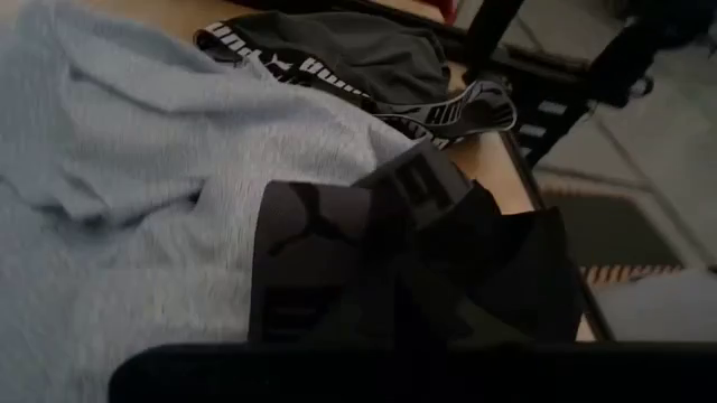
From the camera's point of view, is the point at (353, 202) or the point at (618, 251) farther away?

The point at (618, 251)

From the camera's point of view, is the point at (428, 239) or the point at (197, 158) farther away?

The point at (197, 158)

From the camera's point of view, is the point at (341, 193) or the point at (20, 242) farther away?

The point at (20, 242)

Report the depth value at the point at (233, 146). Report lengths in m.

Approximately 0.186 m

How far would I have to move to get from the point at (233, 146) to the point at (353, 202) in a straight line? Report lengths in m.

Approximately 0.089 m

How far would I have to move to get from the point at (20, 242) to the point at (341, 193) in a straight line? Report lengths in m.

Approximately 0.158 m

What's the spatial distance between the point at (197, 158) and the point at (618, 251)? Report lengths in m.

Approximately 1.936 m

